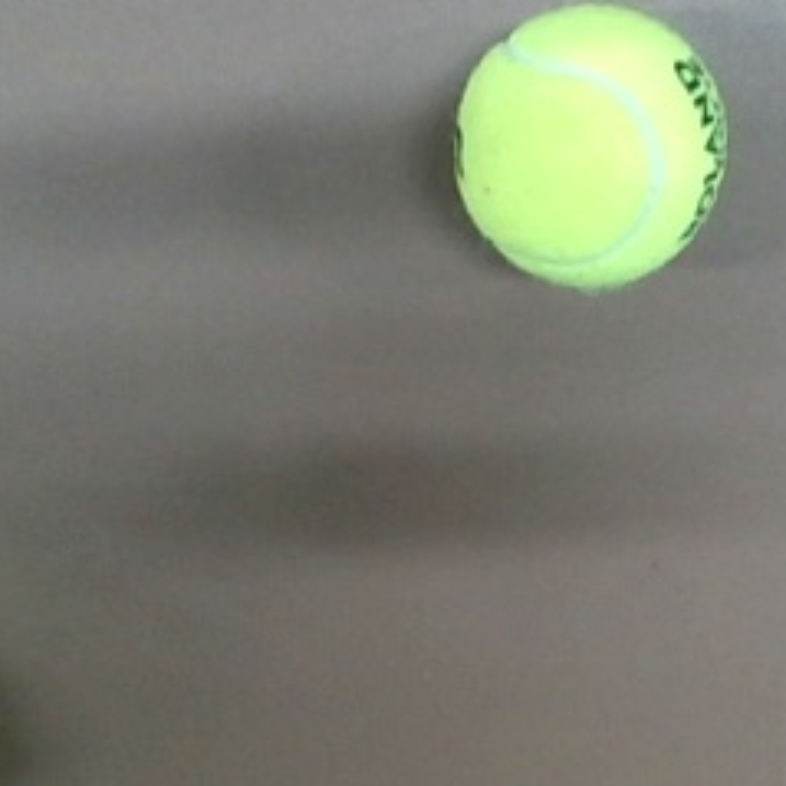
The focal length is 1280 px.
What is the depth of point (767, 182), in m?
0.347
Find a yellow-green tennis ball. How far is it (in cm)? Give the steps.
Location: (593, 123)
Edges: (591, 8), (591, 287)
Size in pixels = 287 - 8 = 279 px
True size ≈ 6.6 cm
Distance from the camera = focal length · true size / size in pixels = 1280 · 6.6 / 279 = 30.3 cm
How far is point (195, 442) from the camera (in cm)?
36.9
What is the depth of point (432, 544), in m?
0.375
